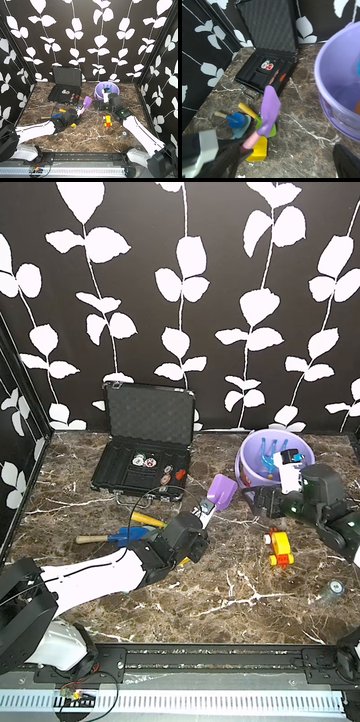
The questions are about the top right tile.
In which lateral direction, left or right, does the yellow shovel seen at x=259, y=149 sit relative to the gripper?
The answer is left.
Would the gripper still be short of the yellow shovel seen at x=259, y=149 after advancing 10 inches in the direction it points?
No
